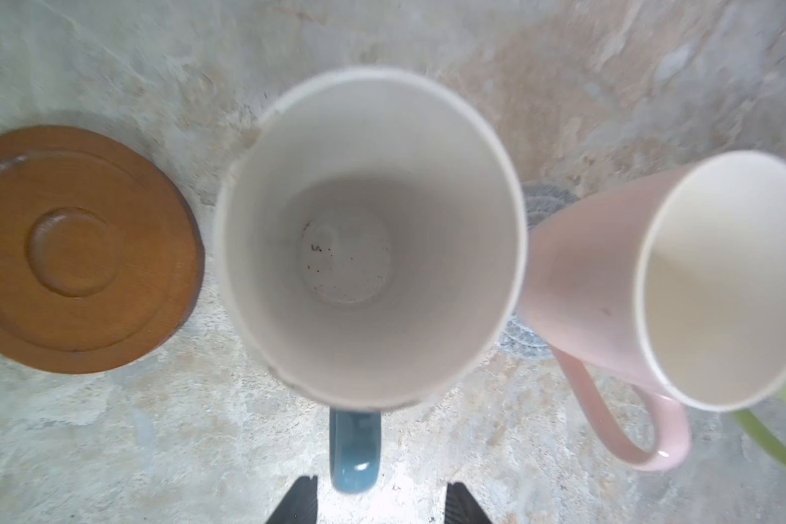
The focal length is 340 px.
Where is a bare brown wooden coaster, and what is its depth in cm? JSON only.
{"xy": [66, 249], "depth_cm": 16.2}
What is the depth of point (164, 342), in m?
0.18
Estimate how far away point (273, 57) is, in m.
0.18
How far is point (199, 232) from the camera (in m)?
0.18
